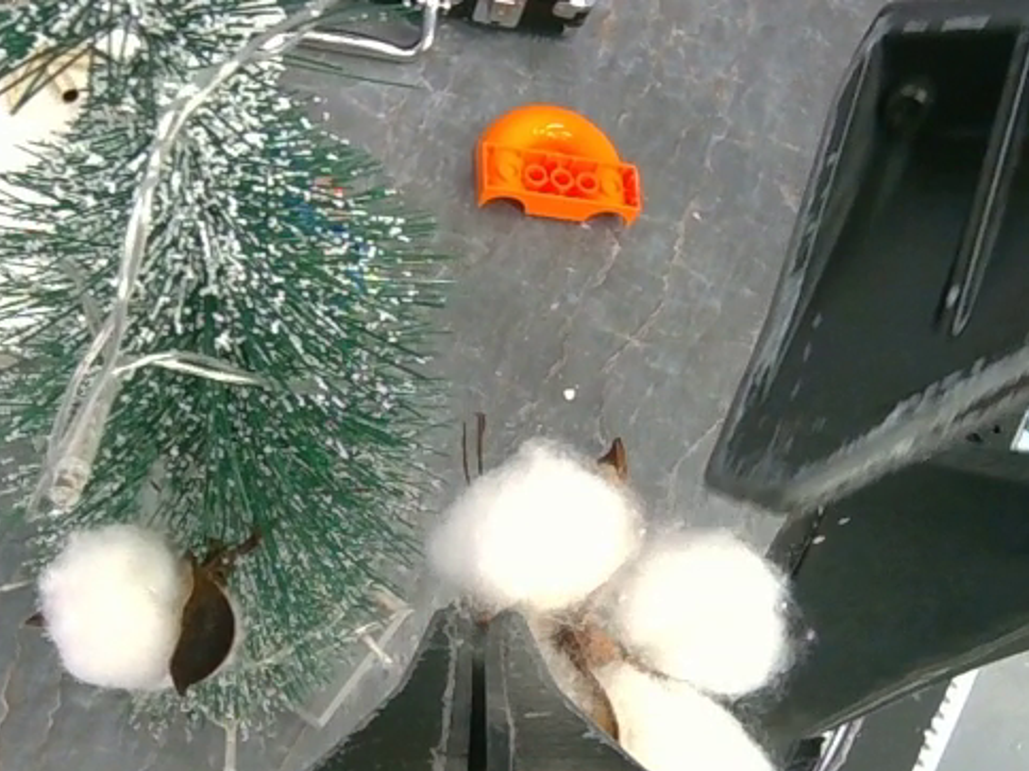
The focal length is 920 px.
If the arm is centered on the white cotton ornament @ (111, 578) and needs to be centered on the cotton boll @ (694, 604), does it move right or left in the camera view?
right
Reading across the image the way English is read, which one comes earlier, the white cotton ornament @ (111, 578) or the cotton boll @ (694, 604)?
the white cotton ornament
